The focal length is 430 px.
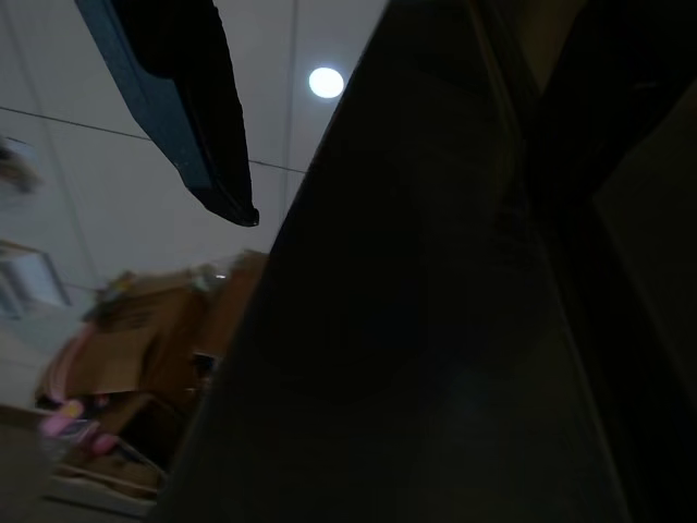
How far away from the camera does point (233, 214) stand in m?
0.089

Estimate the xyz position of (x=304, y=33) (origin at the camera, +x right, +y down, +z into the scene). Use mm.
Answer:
(-84, -442, 804)

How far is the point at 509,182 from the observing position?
10.3cm

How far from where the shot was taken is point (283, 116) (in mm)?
875

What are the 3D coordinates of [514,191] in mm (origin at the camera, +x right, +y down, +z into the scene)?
(39, -18, 101)

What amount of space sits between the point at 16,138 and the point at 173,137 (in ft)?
3.633

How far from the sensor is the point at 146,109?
0.223ft

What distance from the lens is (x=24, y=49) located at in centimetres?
82.6

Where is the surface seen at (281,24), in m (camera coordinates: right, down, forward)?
(-0.126, -0.457, 0.802)

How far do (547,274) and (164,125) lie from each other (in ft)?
0.256

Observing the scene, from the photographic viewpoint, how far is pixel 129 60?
0.203 feet

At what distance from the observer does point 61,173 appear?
36.74 inches

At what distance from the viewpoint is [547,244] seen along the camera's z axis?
0.091m

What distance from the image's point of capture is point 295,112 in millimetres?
870
